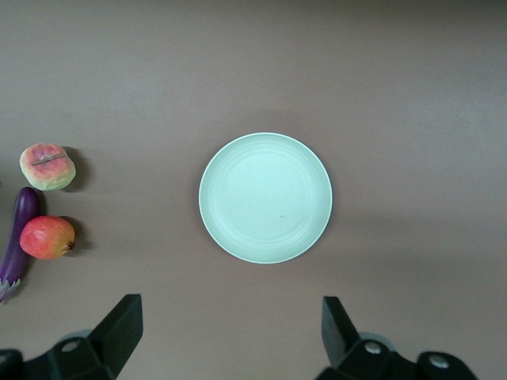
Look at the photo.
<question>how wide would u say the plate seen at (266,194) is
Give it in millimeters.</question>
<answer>227</answer>
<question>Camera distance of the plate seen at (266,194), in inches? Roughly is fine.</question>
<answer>21</answer>
